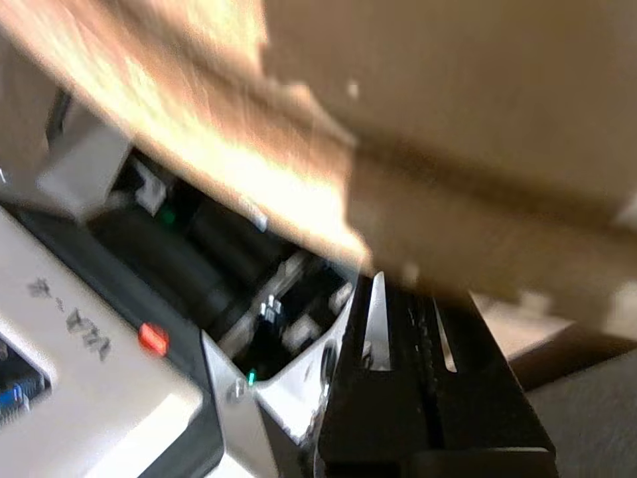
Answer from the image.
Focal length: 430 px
**What's the spatial distance between point x=202, y=413 and point x=210, y=433? Use millimetres.**
14 mm

**For this image, determine the depth of point x=210, y=433. Use millimetres.**
282 mm

**depth from camera for point x=612, y=382
Use millimetres.**
487 mm

**More than 200 mm between the camera and point x=204, y=369?**
yep

**Estimate depth: point x=603, y=425. Use millimetres.**
449 mm

**Which is the more faraway one, point x=597, y=436 or point x=140, y=301?**
point x=597, y=436

**Let me know the depth of point x=202, y=413. Use millimetres.**
289 mm

**Say how far point x=204, y=369 is from point x=597, y=436. Use millimetres.**
431 mm

